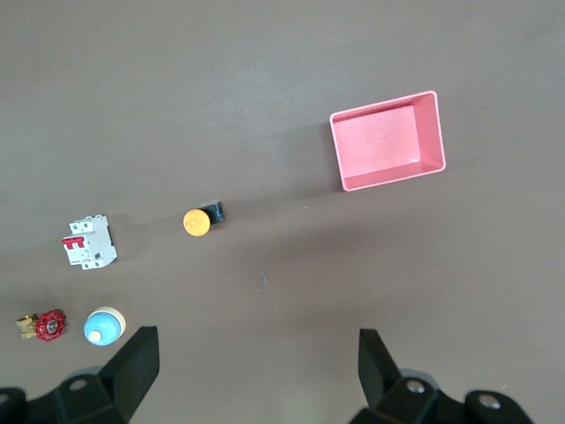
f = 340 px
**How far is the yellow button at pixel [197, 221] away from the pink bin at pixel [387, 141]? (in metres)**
About 0.309 m, straight-line.

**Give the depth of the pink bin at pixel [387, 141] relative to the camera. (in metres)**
Roughly 0.526 m from the viewpoint.

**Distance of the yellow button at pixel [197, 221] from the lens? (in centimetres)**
The depth is 47.9 cm.

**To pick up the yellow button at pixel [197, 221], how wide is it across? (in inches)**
Somewhere near 1.4 in.

